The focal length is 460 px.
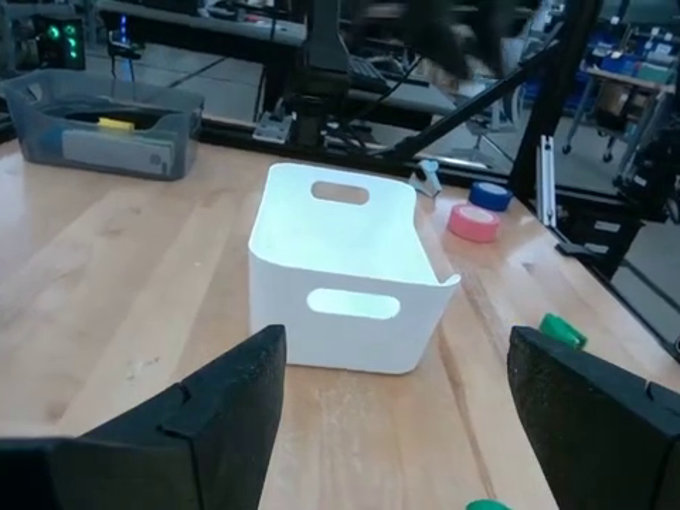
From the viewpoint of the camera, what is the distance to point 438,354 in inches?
14.05

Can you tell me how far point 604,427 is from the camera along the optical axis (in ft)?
0.228

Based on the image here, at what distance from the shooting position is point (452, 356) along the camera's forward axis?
14.09 inches

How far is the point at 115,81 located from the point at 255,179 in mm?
244

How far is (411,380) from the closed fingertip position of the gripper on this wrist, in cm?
23.0

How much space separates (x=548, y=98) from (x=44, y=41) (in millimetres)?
4044

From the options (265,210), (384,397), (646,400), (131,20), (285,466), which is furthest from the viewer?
(131,20)

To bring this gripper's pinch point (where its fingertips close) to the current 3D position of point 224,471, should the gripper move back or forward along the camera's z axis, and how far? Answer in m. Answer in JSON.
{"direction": "back", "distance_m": 0.040}

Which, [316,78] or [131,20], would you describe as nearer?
[316,78]

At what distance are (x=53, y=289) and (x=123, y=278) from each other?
0.049 metres

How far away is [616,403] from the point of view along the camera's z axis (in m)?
0.067

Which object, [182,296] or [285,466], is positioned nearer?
[285,466]

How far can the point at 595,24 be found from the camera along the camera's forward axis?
645 millimetres

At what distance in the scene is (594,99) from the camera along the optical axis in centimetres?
483.0

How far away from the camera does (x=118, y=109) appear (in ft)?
1.922

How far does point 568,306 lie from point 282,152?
1.552 ft

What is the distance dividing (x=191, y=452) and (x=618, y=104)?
5.687m

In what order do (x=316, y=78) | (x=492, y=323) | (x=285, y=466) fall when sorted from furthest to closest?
1. (x=316, y=78)
2. (x=492, y=323)
3. (x=285, y=466)

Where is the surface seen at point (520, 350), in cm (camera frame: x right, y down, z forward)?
(3.9, 2.0, 9.7)

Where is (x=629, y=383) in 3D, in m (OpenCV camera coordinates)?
(0.047, 0.021, 0.073)

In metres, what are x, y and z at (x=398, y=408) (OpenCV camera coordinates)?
(0.039, 0.101, 0.300)

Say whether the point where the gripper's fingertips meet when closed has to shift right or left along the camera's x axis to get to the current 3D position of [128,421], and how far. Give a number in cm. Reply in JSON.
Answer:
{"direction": "left", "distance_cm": 4.2}

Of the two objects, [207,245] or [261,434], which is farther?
[207,245]

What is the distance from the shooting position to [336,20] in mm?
669

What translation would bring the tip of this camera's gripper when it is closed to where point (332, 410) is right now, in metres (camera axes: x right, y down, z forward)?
(-0.018, 0.078, 0.181)

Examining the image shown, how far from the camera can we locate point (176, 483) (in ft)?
0.182

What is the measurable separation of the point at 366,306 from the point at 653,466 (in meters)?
0.252
